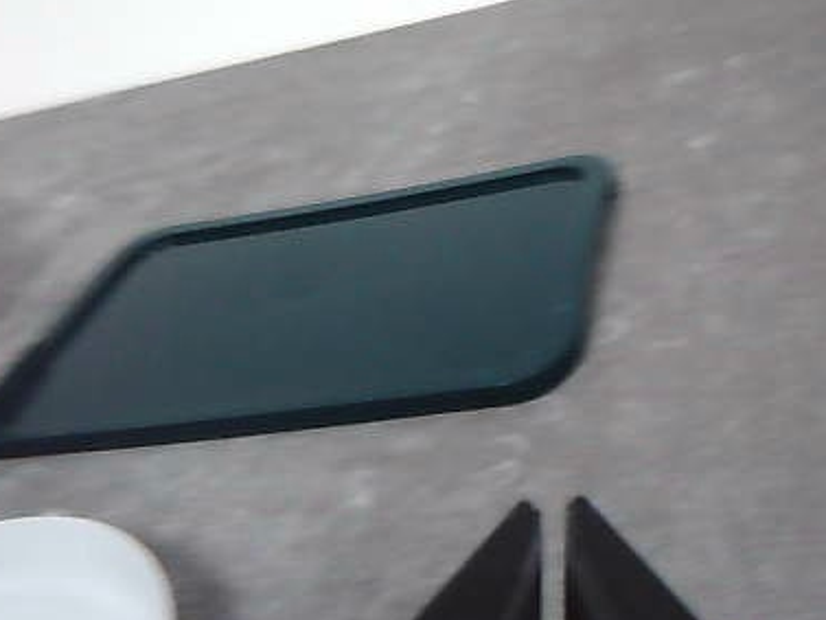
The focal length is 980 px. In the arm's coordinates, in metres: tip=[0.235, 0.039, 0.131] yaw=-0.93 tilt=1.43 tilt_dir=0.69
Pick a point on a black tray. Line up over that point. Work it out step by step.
Black tray: at (323, 310)
Going straight down, the gripper lands: below the image
Error right in the image ~ -0.133 m
Error up in the image ~ 0.269 m
Image right, in the arm's axes = (cos(yaw), sin(yaw)) = (cos(-0.93), sin(-0.93)) = (0.598, -0.802)
Image up, in the arm's axes = (-sin(yaw), cos(yaw)) = (0.802, 0.598)
Move = error right * image right + error up * image up = -0.133 * (0.598, -0.802) + 0.269 * (0.802, 0.598) = (0.136, 0.268) m
New position = tip + move = (0.235, 0.039) + (0.136, 0.268) = (0.371, 0.307) m
Length of the move = sqrt(0.136**2 + 0.268**2) = 0.301 m
Lined up before moving (within 0.02 m)? 0.301 >= 0.02, so no
